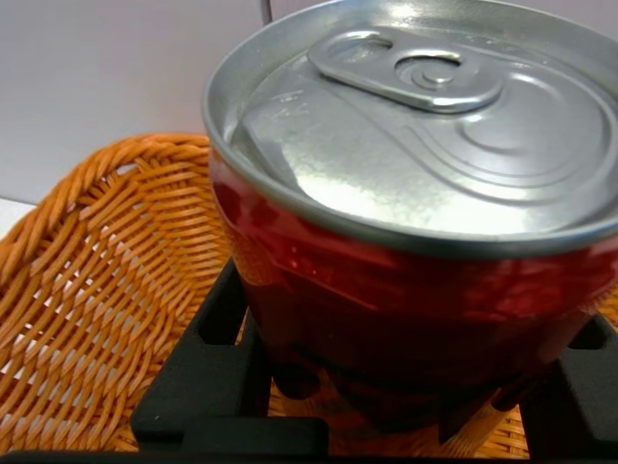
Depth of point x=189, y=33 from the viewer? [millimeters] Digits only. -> 174
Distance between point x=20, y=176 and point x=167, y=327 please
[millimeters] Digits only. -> 165
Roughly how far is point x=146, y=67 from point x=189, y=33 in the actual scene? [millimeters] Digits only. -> 31
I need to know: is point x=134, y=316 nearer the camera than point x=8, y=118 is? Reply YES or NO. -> YES
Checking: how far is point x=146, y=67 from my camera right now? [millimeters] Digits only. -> 193
